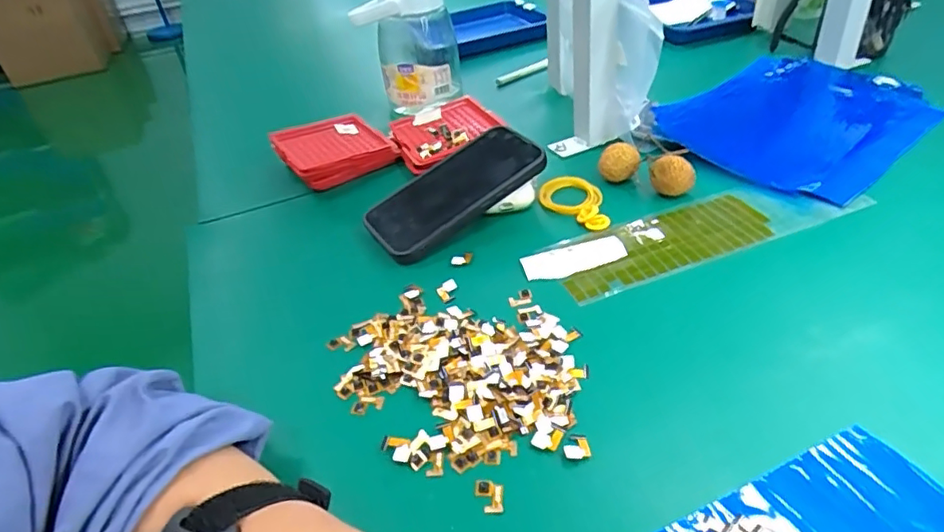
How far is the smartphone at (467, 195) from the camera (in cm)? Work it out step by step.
Opposite edges: (381, 246), (529, 139)
True size across the line of sight ~ 16.2 cm
Size in pixels = sqrt((529 - 381)**2 + (246 - 139)**2) = 183 px
Focal length ~ 570 px
Depth = focal length * true size / size in pixels = 570 * 16.2 / 183 = 50.5 cm
